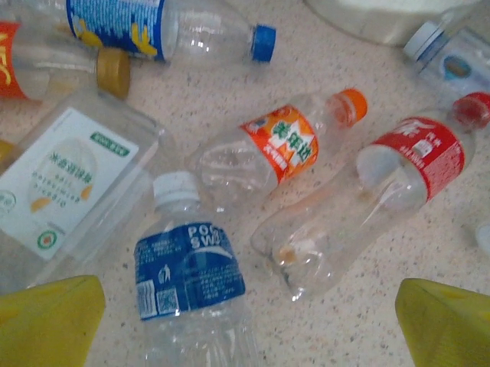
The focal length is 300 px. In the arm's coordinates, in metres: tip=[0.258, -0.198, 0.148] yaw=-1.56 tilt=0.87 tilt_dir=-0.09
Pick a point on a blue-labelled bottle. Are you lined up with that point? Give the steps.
Blue-labelled bottle: at (194, 313)
Spot straight below the gripper: (231, 298)
Error right in the image ≈ -0.019 m
Error up in the image ≈ -0.009 m
Image right, in the arm's axes = (cos(yaw), sin(yaw)) = (cos(-1.56), sin(-1.56)) = (0.011, -1.000)
Image up, in the arm's axes = (-sin(yaw), cos(yaw)) = (1.000, 0.011)
Move = error right × image right + error up × image up = -0.019 × (0.011, -1.000) + (-0.009) × (1.000, 0.011) = (-0.009, 0.019) m
Goal = tip + move = (0.258, -0.198) + (-0.009, 0.019) = (0.249, -0.179) m
Distance to move = √((-0.009)² + 0.019²) = 0.021 m
Lined up (within 0.02 m)? 0.021 ≥ 0.02, so no
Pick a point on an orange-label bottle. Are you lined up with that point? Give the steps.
Orange-label bottle: at (285, 137)
Spot straight below the gripper: (231, 298)
Error right in the image ≈ 0.034 m
Error up in the image ≈ 0.104 m
Image right, in the arm's axes = (cos(yaw), sin(yaw)) = (cos(-1.56), sin(-1.56)) = (0.011, -1.000)
Image up, in the arm's axes = (-sin(yaw), cos(yaw)) = (1.000, 0.011)
Move = error right × image right + error up × image up = 0.034 × (0.011, -1.000) + 0.104 × (1.000, 0.011) = (0.104, -0.033) m
Goal = tip + move = (0.258, -0.198) + (0.104, -0.033) = (0.362, -0.231) m
Distance to move = √(0.104² + (-0.033)²) = 0.109 m
Lined up (within 0.02 m)? 0.109 ≥ 0.02, so no
